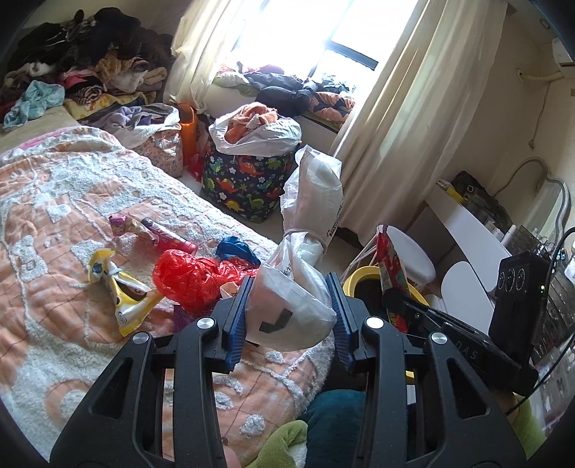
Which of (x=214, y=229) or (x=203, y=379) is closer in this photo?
(x=203, y=379)

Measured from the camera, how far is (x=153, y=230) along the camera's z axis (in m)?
0.259

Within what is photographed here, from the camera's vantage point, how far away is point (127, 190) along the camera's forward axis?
1.028 feet

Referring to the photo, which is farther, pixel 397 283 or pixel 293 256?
pixel 397 283

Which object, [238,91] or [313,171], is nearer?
[313,171]

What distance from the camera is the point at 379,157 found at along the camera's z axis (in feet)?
3.745

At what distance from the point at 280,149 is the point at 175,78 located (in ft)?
3.443

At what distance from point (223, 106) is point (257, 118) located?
0.629 m

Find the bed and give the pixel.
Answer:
(54,202)

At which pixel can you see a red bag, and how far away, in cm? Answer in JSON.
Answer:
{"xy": [187, 277], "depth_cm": 20.1}

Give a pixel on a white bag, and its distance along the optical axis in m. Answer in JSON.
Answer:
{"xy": [292, 310], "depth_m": 0.090}

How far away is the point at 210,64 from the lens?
3.775 ft

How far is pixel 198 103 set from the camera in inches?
52.91

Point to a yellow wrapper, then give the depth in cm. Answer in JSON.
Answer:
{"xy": [124, 295], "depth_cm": 17.3}

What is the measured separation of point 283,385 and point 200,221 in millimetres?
273

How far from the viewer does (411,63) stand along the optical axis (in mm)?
822

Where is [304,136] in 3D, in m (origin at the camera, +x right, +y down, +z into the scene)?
(0.112, -0.584, 1.316)

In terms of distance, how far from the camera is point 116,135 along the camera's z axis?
83.4cm

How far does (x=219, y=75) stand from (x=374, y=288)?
1.656 meters

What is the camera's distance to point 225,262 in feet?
0.887

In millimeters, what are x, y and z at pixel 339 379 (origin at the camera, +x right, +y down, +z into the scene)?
(96, 275, 329)
